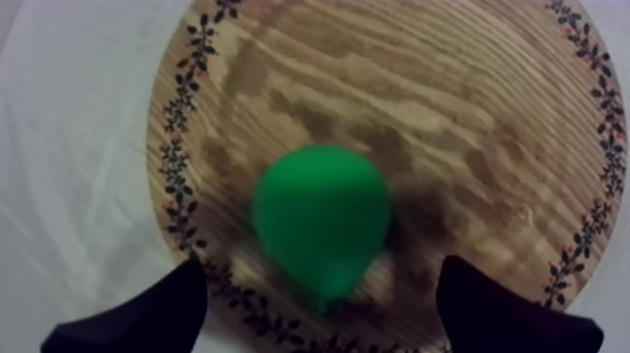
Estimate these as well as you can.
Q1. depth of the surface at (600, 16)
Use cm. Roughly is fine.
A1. 18cm

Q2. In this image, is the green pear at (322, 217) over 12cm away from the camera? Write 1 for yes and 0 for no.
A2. 1

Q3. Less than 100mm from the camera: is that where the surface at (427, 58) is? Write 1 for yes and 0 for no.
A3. 0

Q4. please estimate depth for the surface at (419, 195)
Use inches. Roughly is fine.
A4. 8in

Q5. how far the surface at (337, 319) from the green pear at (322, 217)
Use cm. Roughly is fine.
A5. 8cm

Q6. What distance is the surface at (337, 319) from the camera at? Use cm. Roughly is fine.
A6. 23cm

